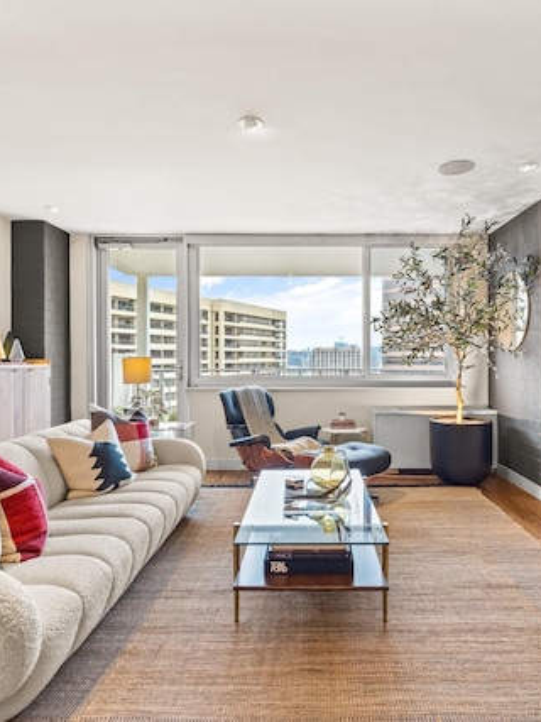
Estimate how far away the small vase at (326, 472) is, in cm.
328.9
